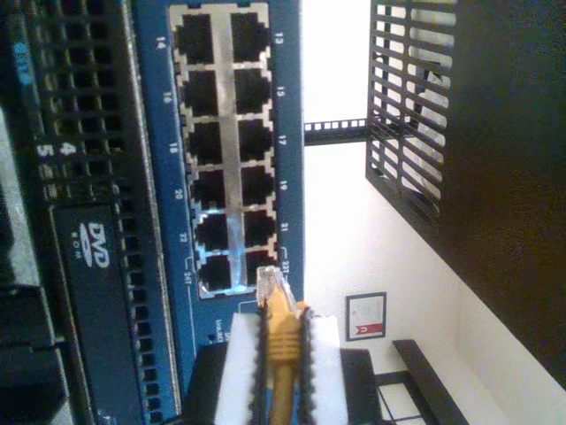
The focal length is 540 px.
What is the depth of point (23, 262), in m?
0.143
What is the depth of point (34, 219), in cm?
14.2
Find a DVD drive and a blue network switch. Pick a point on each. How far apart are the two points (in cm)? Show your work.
DVD drive: at (89, 293), depth: about 15.3 cm
Blue network switch: at (177, 217), depth: about 16.0 cm
Gap across the image: about 3.2 cm
Depth gap = 16.0 - 15.3 = 0.7 cm
Distance = sqrt(gap across the image^2 + depth gap^2) = sqrt(3.2^2 + 0.7^2) = 3.3 cm
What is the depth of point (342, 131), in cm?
90.0
